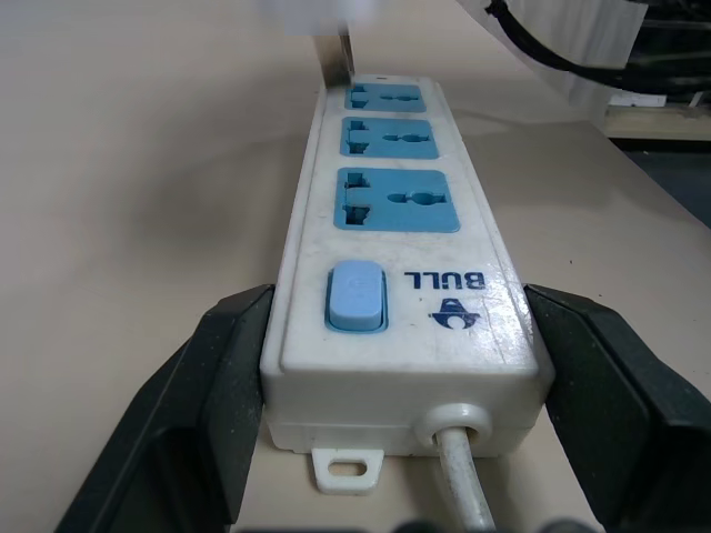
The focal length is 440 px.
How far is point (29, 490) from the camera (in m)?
0.088
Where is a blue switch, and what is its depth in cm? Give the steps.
Location: (358, 295)
Edges: (327, 296), (387, 296)
Span in pixels = 387 − 327 = 60 px
Actual span ≈ 1.3 cm
Depth = focal length × actual span ÷ span in pixels = 440 × 1.3 ÷ 60 = 9.5 cm
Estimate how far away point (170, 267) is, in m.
0.145
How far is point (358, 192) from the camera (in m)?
0.127
